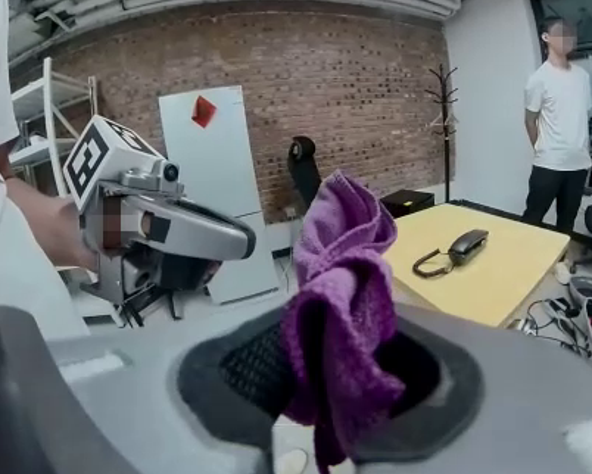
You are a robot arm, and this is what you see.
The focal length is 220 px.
nearer to lens (the point at 380,22 / the telephone at 460,249)	telephone at 460,249
the point at 379,97 distance from lens (m)	1.92
point-to-point distance the point at 380,22–the telephone at 460,249 (m)	2.61
sensor-to-point at 307,66 distance (m)	1.69
distance from camera to the point at 374,77 (m)	1.82
the point at 507,196 depth from viewpoint (m)	1.83
distance the point at 374,77 to the point at 445,118 (m)	0.87
point-to-point distance the point at 307,66–the point at 379,97 (m)	0.84
